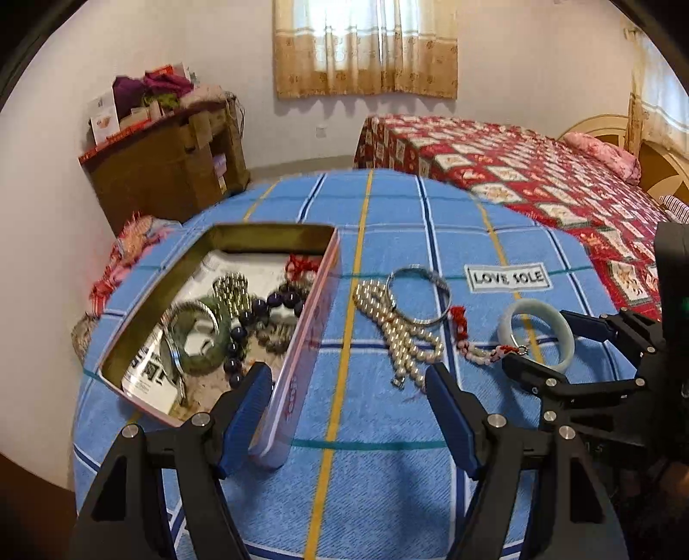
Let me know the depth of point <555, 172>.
about 557 mm
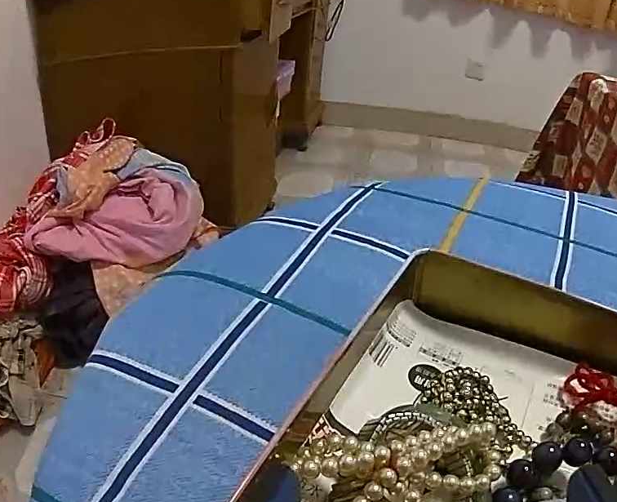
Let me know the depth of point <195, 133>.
about 1164 mm
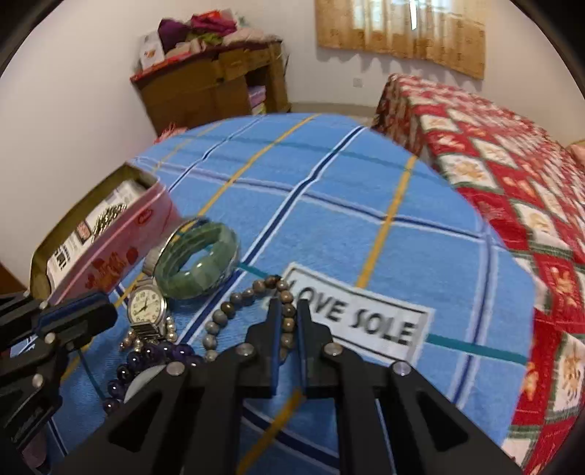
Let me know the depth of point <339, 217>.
about 162 mm
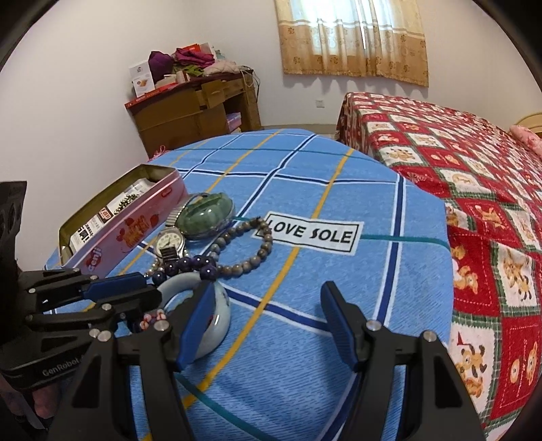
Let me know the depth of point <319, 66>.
about 1444 mm
